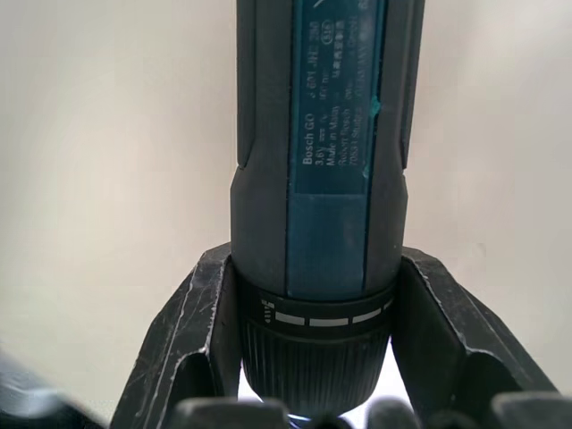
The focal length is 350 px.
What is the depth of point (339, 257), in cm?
6.7
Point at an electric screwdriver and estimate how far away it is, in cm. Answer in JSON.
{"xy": [326, 67], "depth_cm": 5.9}
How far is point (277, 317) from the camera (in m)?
0.072
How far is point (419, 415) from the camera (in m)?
0.071
